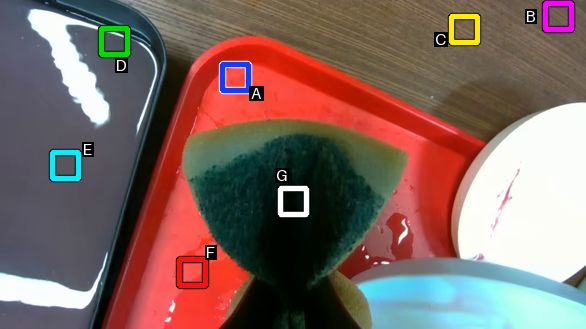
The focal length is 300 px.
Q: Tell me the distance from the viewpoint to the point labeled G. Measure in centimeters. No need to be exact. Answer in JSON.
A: {"estimate_cm": 7}
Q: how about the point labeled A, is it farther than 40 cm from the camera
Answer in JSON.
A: {"estimate": false}
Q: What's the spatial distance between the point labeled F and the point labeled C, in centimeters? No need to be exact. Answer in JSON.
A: {"estimate_cm": 29}
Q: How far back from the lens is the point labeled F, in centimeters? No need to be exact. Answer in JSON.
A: {"estimate_cm": 21}
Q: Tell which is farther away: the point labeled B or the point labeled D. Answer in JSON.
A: {"estimate": "point labeled B"}
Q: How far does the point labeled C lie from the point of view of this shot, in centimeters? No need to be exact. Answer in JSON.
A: {"estimate_cm": 25}
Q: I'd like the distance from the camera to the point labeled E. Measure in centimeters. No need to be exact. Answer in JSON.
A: {"estimate_cm": 18}
